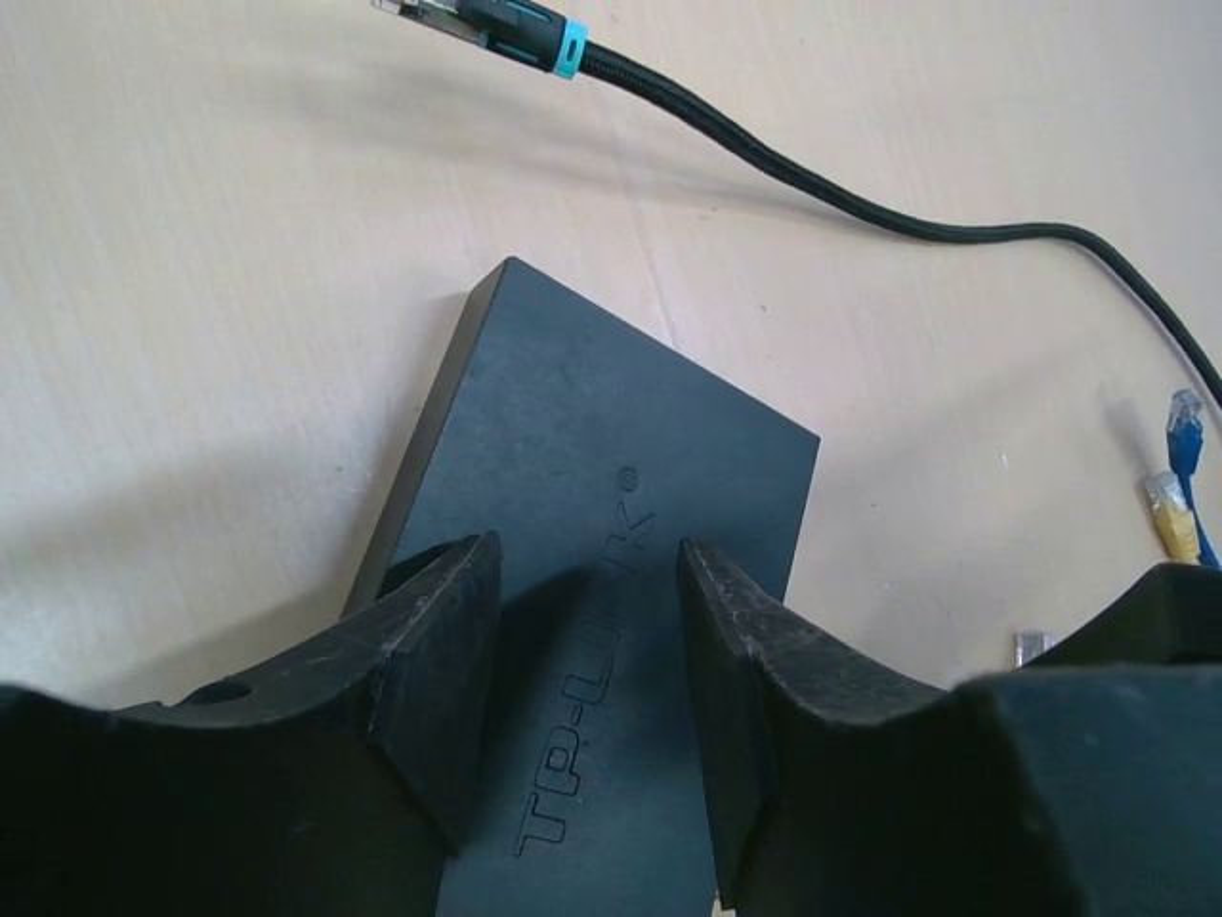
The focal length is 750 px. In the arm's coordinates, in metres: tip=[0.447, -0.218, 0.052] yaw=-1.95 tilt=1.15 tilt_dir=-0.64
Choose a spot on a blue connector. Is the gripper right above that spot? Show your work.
Blue connector: pixel (1186, 430)
Where the gripper would land: (564, 554)
Offset right in the picture ≈ 0.331 m
Offset up in the picture ≈ 0.067 m
Picture right, in the arm's axes = (cos(yaw), sin(yaw)) = (cos(-1.95), sin(-1.95)) = (-0.370, -0.929)
Picture up, in the arm's axes = (-sin(yaw), cos(yaw)) = (0.929, -0.370)
Move = offset right × picture right + offset up × picture up = 0.331 × (-0.370, -0.929) + 0.067 × (0.929, -0.370) = (-0.060, -0.332) m
Target = tip + move = (0.447, -0.218) + (-0.060, -0.332) = (0.387, -0.550) m
Distance to move = √((-0.060)² + (-0.332)²) = 0.337 m
Lined up (within 0.02 m)? 0.337 ≥ 0.02, so no
